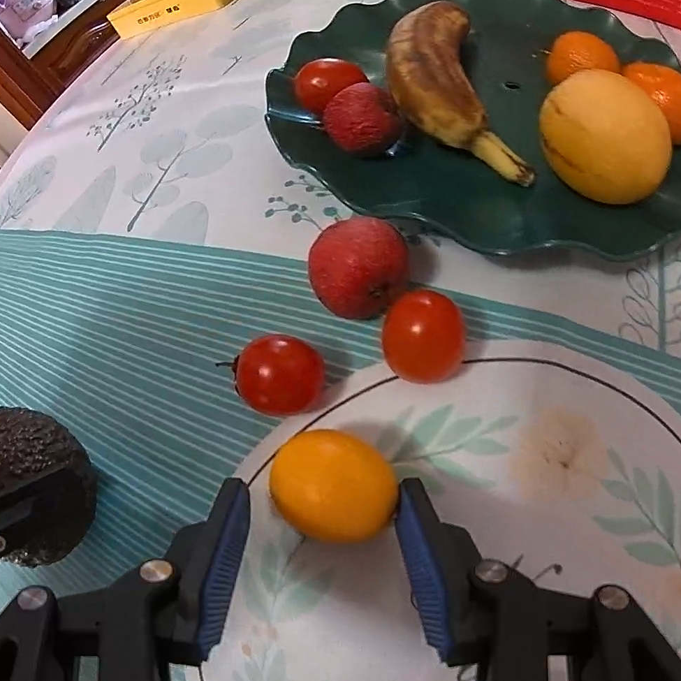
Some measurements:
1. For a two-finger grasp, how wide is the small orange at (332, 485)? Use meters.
about 0.036 m
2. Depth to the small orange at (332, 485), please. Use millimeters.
about 108 mm
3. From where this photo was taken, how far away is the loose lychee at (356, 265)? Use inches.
about 5.0 in
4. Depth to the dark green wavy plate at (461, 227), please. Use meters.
about 0.131 m
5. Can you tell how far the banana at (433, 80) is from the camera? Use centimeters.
about 13.6 cm
